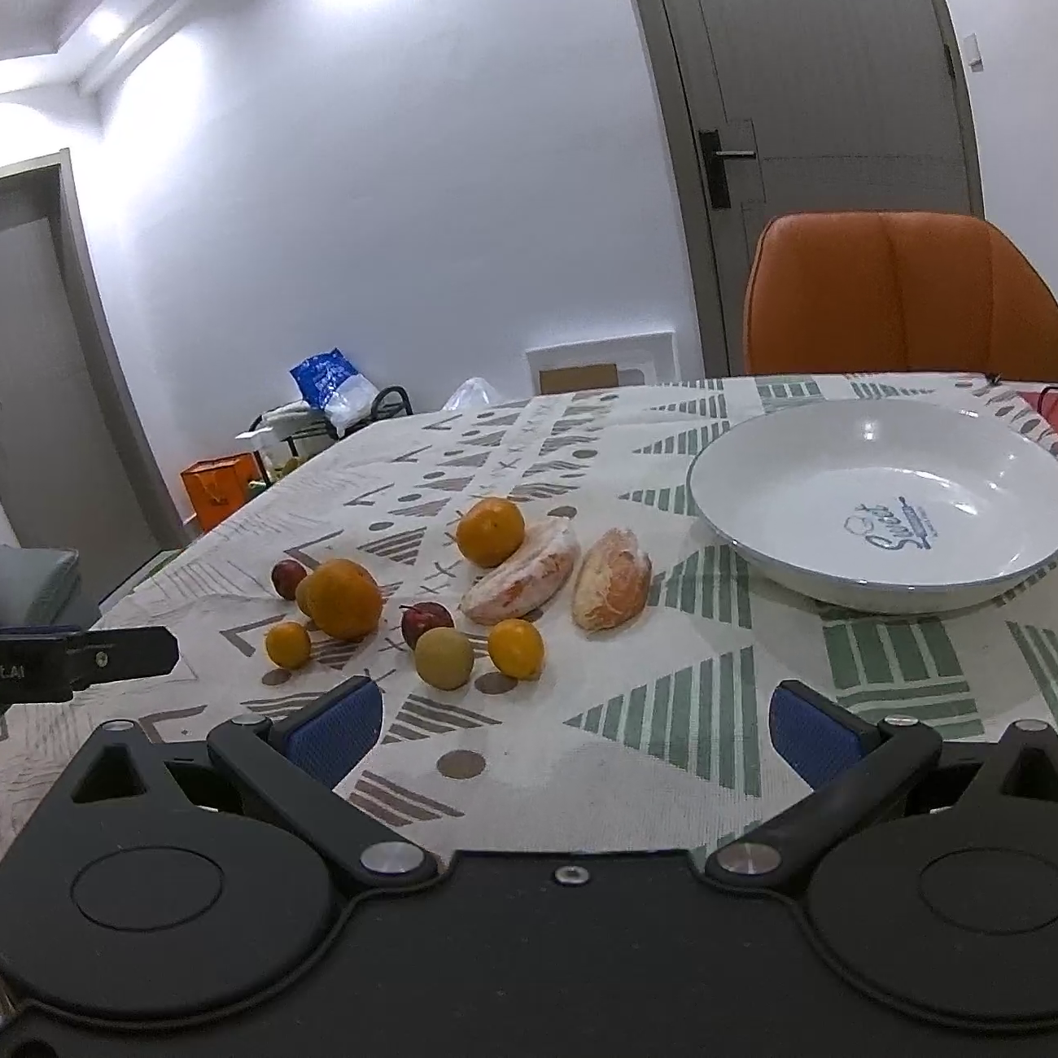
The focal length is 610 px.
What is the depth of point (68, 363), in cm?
191.9
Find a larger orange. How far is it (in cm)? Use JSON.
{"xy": [343, 599], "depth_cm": 29.2}
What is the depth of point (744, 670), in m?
0.230
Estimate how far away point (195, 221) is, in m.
1.826
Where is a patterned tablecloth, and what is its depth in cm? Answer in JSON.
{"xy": [637, 732], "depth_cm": 21.4}
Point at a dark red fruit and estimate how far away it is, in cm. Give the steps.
Location: (424, 620)
Edge pixels: (401, 630), (447, 608)
Apparent size = √((447 - 401)² + (630 - 608)²) = 51 px
Real size ≈ 2.4 cm
Distance = focal length × real size / apparent size = 610 × 2.4 / 51 = 28.7 cm
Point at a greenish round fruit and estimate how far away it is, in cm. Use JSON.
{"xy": [443, 655], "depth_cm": 24.9}
